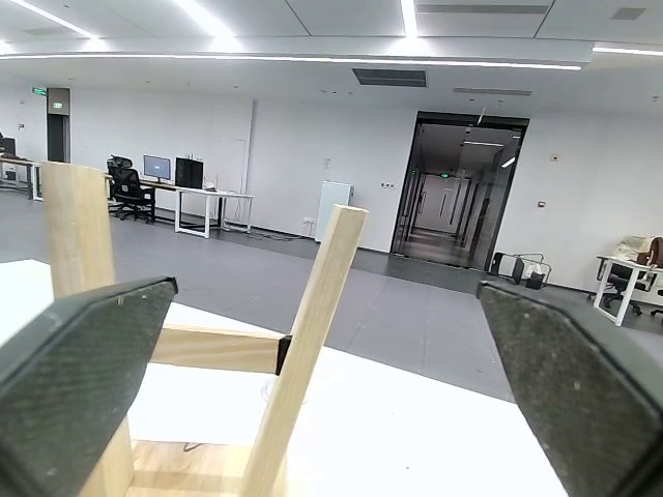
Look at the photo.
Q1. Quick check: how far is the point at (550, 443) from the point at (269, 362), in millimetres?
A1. 169

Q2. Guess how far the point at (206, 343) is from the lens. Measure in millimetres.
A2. 200

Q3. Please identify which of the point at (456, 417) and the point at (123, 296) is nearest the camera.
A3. point at (123, 296)

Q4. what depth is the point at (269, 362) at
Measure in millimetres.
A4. 208

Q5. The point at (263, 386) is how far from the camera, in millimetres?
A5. 373

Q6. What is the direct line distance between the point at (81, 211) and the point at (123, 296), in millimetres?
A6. 154

